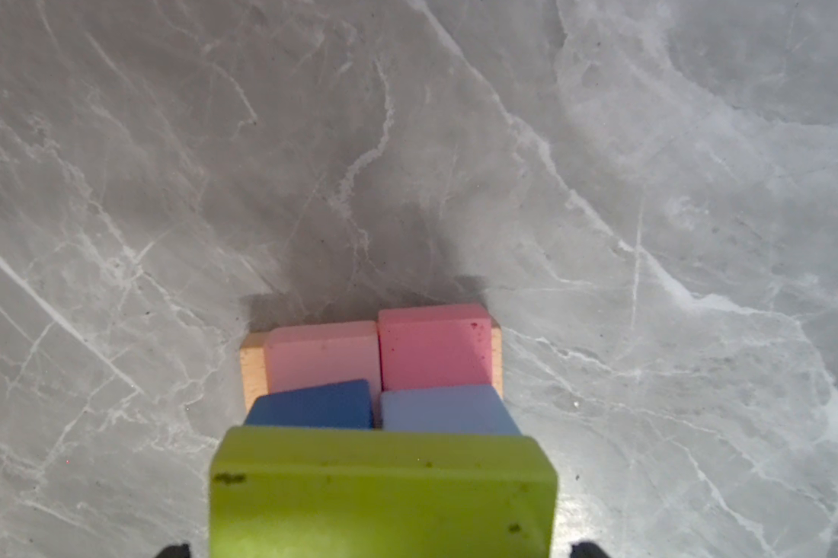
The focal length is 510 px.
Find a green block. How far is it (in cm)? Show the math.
Position in the image: (372, 530)
Endpoints: (209, 526), (550, 532)
Span in the image = sqrt((550 - 209)^2 + (532 - 526)^2) = 341 px
Actual span: about 5.9 cm
Depth = focal length * actual span / span in the image = 510 * 5.9 / 341 = 8.8 cm
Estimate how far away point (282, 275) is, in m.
0.156
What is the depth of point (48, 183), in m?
0.149
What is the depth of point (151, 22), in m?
0.141
